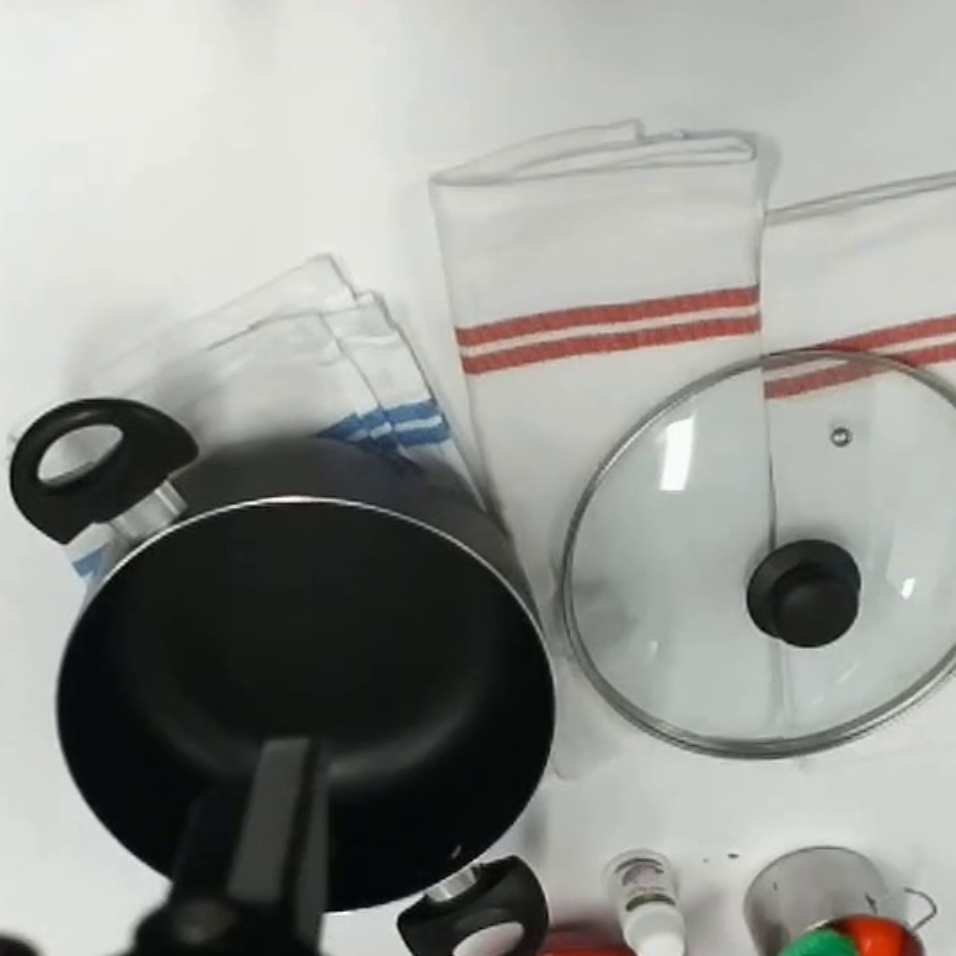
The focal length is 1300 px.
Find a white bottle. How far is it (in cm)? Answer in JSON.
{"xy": [645, 885], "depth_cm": 81.5}
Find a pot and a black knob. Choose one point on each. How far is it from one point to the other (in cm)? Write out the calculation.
Pot: at (306, 610), depth: about 72.7 cm
Black knob: at (804, 592), depth: about 68.5 cm
Difference in the image plane: about 26.6 cm
Depth difference = 72.7 - 68.5 = 4.2 cm
Straight-line distance = sqrt(difference in the image plane^2 + depth difference^2) = sqrt(26.6^2 + 4.2^2) = 26.9 cm
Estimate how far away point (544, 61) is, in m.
0.590
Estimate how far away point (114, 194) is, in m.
0.615
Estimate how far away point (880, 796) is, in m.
0.810
